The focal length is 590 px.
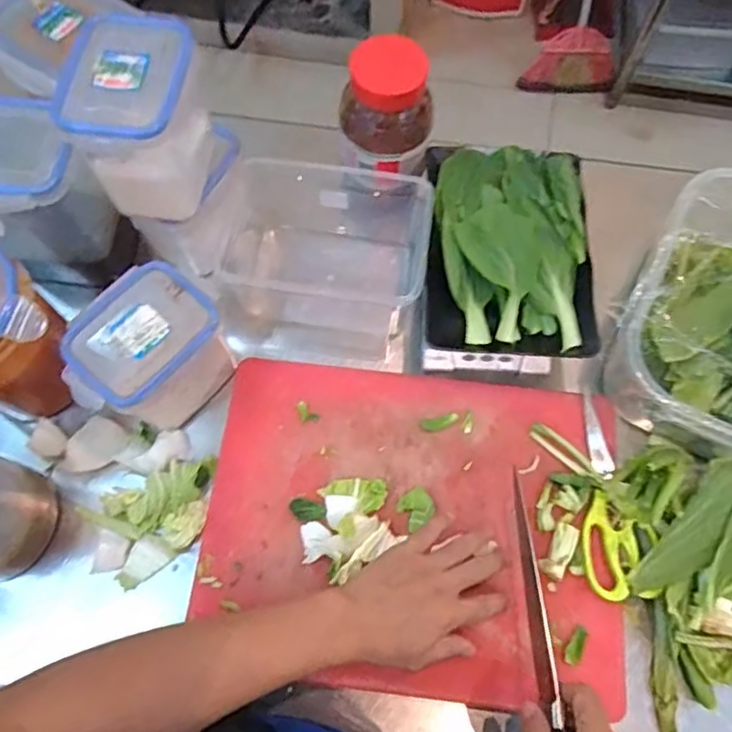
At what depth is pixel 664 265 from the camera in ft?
1.908

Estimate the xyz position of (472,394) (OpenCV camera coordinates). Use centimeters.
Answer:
(11.1, 3.0, 61.1)

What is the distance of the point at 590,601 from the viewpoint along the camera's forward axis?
21.10 inches

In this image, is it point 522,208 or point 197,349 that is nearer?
point 197,349

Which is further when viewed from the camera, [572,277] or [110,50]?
[572,277]

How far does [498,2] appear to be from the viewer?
1836 mm

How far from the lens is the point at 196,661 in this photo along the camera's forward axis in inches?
15.20

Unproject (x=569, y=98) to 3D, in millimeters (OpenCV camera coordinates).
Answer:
(616, -809, 1771)

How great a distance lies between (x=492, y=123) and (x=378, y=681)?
5.552ft

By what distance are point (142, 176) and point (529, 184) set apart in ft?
1.275

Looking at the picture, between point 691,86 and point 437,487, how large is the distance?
1694 millimetres

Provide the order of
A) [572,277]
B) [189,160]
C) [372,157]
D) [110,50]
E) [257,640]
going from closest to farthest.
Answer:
[257,640], [110,50], [189,160], [572,277], [372,157]

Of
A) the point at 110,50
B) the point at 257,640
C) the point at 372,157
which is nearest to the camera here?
the point at 257,640

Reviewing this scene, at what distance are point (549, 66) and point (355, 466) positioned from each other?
159.2 cm

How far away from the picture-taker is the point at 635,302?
1.888 ft

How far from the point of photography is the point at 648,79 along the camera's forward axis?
1684 millimetres

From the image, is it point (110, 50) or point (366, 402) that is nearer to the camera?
point (110, 50)

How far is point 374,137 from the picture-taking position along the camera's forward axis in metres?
0.619

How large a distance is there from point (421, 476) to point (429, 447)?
31mm

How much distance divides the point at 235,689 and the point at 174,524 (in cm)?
21.9

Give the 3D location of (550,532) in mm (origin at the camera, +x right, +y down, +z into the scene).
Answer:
(176, 159, 560)

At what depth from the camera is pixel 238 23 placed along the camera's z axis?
5.695ft

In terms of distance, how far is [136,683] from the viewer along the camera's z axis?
1.180 feet
